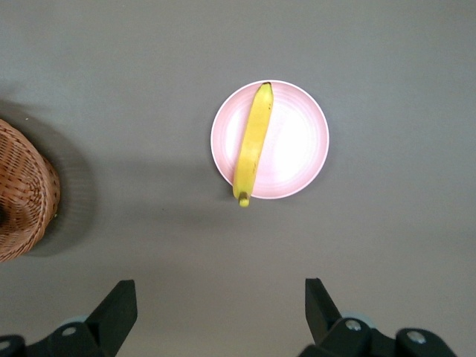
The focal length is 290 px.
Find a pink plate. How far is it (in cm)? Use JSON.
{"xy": [296, 143], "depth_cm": 49.6}
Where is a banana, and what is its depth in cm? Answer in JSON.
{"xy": [262, 107], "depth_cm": 45.4}
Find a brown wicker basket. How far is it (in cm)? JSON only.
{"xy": [28, 178], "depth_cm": 50.5}
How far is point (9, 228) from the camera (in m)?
0.521
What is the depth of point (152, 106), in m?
0.502
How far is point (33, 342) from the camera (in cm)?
57.5
